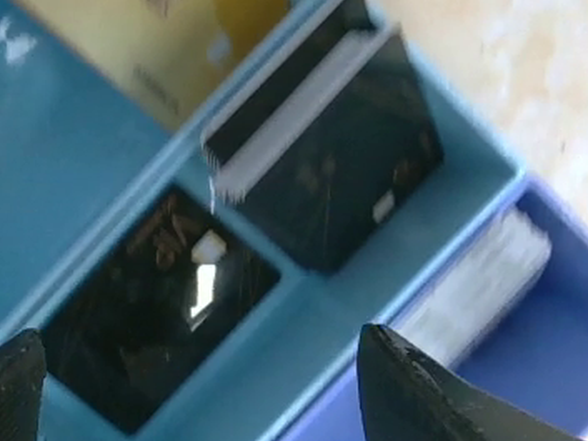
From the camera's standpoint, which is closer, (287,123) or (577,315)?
(287,123)

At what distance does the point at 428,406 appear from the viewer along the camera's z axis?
4.15 inches

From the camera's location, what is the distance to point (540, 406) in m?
0.237

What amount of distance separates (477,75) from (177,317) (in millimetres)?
141

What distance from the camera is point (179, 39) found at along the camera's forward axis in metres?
0.204

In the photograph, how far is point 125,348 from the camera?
0.259m

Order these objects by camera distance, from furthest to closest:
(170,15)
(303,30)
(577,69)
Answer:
(577,69)
(170,15)
(303,30)

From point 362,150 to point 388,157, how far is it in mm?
16

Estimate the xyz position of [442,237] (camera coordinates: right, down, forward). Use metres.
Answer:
(0.041, 0.005, 0.209)

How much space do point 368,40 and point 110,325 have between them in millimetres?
140

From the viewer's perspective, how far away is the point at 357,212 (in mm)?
226

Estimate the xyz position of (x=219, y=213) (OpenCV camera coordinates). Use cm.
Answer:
(-2.8, -0.2, 25.9)

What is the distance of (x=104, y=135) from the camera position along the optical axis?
24.7 cm

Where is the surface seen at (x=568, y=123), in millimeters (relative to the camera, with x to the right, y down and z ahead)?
(102, -36, 286)

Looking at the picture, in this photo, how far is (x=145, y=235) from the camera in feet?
0.829

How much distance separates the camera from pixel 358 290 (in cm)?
22.6

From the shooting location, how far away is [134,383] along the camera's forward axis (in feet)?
0.861

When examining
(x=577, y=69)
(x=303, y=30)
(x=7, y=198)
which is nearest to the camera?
(x=303, y=30)

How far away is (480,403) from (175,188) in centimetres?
16.7

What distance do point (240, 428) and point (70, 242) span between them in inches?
3.54

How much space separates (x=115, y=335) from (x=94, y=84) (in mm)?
90

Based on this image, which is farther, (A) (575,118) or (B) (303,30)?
(A) (575,118)

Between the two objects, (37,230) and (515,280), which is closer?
(515,280)
